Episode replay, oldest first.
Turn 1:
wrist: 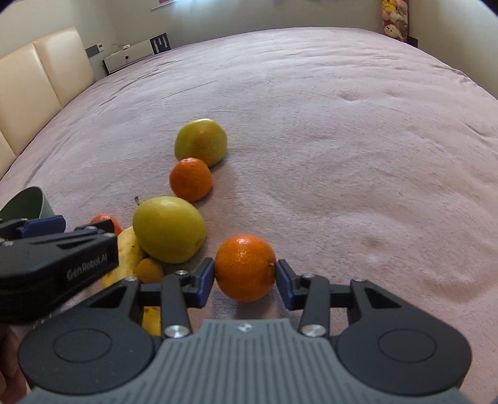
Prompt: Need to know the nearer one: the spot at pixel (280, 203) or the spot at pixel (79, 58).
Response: the spot at pixel (280, 203)

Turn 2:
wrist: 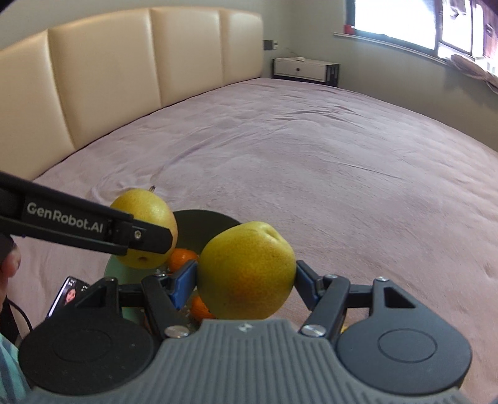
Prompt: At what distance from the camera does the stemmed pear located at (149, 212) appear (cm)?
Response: 16.5 cm

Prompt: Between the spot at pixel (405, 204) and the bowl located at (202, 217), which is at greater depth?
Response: the spot at pixel (405, 204)

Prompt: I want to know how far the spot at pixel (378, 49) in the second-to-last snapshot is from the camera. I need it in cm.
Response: 59.4 cm

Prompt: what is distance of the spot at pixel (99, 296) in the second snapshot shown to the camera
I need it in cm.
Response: 7.1 cm

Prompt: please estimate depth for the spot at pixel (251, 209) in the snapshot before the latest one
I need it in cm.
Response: 22.4 cm

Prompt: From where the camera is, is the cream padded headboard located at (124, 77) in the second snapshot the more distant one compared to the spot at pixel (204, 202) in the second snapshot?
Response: yes

